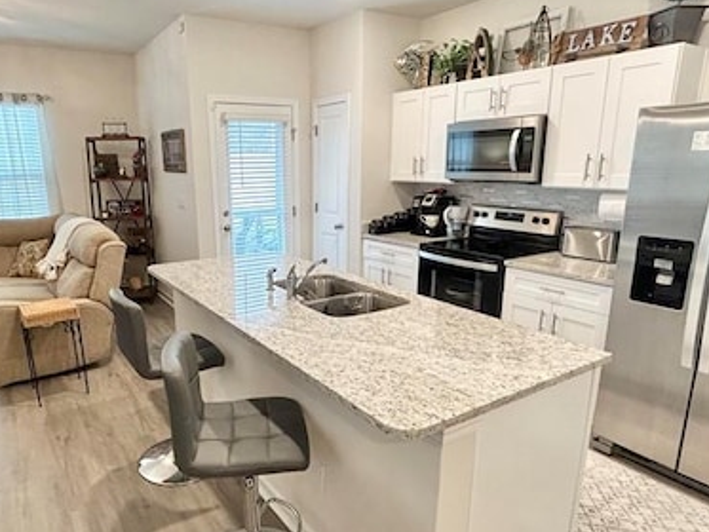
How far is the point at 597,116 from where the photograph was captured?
301 cm

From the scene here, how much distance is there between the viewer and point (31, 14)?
363cm

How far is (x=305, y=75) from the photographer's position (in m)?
4.61

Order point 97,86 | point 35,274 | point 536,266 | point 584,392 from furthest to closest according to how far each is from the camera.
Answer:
1. point 97,86
2. point 35,274
3. point 536,266
4. point 584,392

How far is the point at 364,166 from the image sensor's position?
4.20 m

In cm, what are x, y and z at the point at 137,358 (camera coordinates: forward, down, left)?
(207, 42, 100)

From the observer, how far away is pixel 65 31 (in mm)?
4181

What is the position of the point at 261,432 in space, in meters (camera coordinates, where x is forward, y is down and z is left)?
(1.60, 0.57, 0.33)

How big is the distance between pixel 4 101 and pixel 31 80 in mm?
356

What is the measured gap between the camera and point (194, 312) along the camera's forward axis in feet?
8.58

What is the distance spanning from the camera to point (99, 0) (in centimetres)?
343

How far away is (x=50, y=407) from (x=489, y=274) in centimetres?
295

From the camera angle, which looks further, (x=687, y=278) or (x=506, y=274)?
(x=506, y=274)

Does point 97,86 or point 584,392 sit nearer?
point 584,392

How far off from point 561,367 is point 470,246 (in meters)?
2.19

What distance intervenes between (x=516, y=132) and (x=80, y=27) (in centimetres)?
377

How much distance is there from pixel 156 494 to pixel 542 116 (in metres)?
3.08

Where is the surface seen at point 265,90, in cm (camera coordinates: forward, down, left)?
(439, -160, 85)

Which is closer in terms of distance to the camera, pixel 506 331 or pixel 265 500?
pixel 506 331

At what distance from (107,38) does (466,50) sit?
11.1 ft

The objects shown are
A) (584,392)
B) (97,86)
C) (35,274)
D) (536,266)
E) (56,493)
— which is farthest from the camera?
(97,86)

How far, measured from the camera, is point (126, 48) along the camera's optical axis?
16.3 ft

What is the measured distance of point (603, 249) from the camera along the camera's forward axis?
3241 mm
